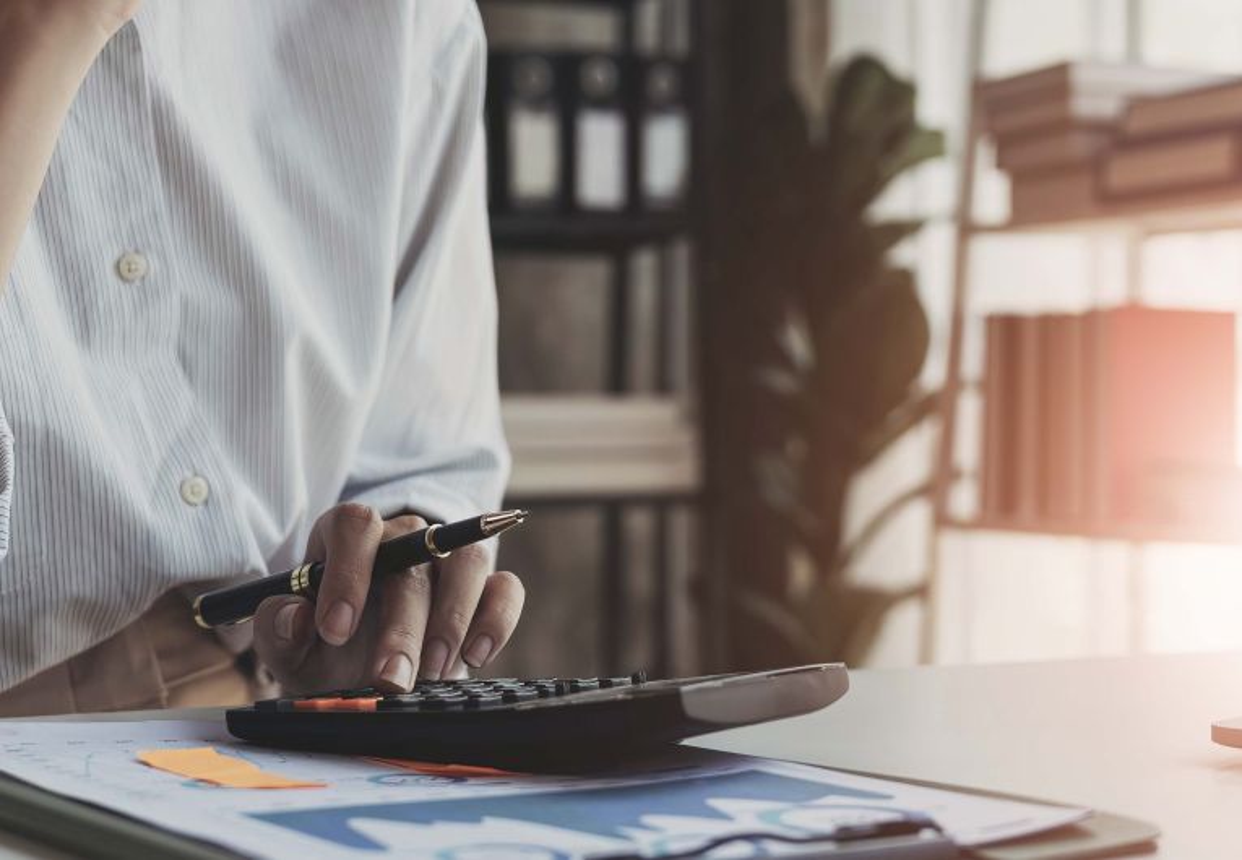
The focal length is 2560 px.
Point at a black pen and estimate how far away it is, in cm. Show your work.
Pixel: (383, 563)
Edge pixels: (195, 615), (526, 515)
Span in the image = sqrt((526 - 195)^2 + (615 - 515)^2) = 346 px
Actual span ≈ 12.9 cm
Distance from the camera = focal length * actual span / span in the image = 2560 * 12.9 / 346 = 95.4 cm
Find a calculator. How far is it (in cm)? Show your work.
Pixel: (533, 718)
Edge pixels: (231, 732), (845, 688)
Span in the image = sqrt((845 - 231)^2 + (732 - 688)^2) = 616 px
Actual span ≈ 17.8 cm
Distance from the camera = focal length * actual span / span in the image = 2560 * 17.8 / 616 = 74.0 cm
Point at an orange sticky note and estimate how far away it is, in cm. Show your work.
Pixel: (218, 769)
Edge pixels: (138, 753), (323, 787)
Span in the image = sqrt((323 - 138)^2 + (787 - 753)^2) = 188 px
Actual span ≈ 5.4 cm
Distance from the camera = focal length * actual span / span in the image = 2560 * 5.4 / 188 = 73.5 cm
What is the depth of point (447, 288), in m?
1.312
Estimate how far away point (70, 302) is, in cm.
110.8
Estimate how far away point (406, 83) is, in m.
1.260
